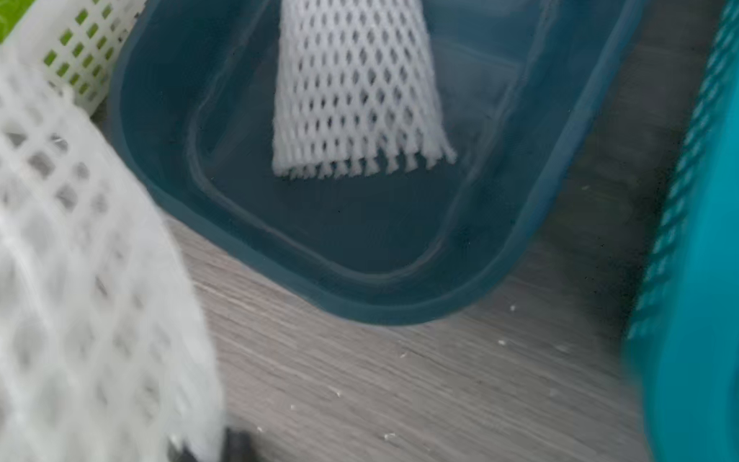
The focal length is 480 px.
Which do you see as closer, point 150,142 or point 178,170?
point 150,142

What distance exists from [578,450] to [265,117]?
18.1cm

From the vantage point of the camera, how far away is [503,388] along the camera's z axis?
0.226 m

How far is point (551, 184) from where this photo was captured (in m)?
0.170

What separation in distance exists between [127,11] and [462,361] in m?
0.194

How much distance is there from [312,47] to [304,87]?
0.017 meters

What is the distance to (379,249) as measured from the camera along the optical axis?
0.751ft

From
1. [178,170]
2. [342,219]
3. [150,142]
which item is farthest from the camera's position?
[342,219]

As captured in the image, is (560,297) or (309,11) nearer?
(309,11)

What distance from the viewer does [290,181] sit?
0.233 meters

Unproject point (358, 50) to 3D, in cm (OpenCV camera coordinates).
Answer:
(-0.6, -7.1, 20.6)

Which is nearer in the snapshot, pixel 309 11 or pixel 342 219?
pixel 309 11

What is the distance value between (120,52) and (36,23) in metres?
0.039

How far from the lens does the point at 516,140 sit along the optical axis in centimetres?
23.4

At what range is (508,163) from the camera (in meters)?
0.230

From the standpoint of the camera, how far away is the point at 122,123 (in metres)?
0.168

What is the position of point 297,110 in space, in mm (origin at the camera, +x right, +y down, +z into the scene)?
(-31, -48, 203)

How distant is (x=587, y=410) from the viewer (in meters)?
0.226

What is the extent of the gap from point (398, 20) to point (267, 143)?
0.080 metres

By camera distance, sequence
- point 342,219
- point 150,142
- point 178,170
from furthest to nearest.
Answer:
point 342,219, point 178,170, point 150,142

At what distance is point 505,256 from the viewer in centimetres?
16.6

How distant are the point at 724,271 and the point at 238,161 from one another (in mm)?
176

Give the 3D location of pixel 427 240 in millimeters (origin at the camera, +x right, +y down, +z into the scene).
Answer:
(22, 3, 231)
